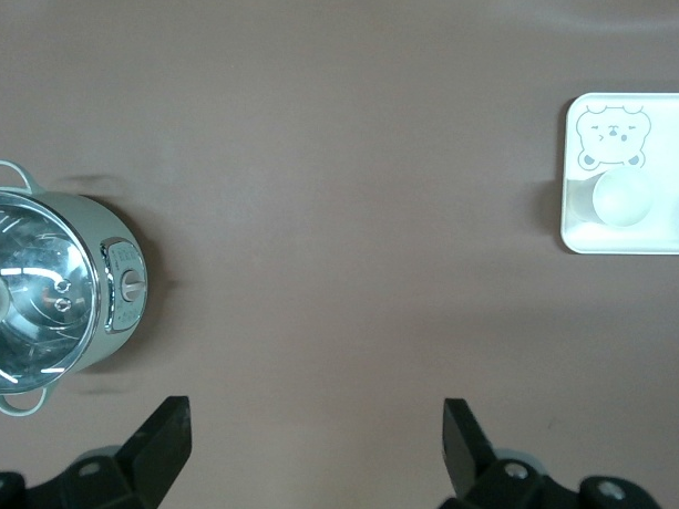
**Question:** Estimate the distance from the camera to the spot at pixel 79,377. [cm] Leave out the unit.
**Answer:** 64.4

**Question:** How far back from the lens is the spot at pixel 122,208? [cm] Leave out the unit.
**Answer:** 62.4

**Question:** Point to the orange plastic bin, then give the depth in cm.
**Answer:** No orange plastic bin in view.

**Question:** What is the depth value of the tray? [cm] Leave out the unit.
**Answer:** 59.8

